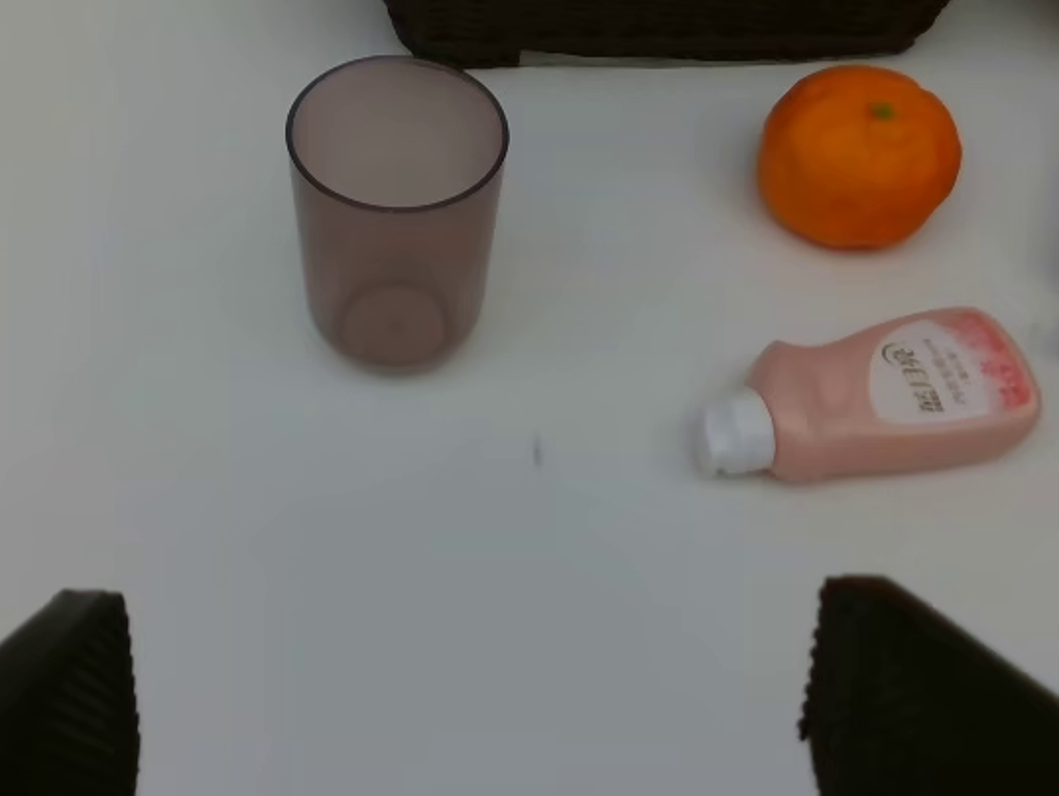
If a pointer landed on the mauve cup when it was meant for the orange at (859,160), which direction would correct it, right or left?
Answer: right
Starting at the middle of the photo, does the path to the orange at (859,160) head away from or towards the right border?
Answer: towards
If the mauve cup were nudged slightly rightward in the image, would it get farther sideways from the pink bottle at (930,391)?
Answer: no
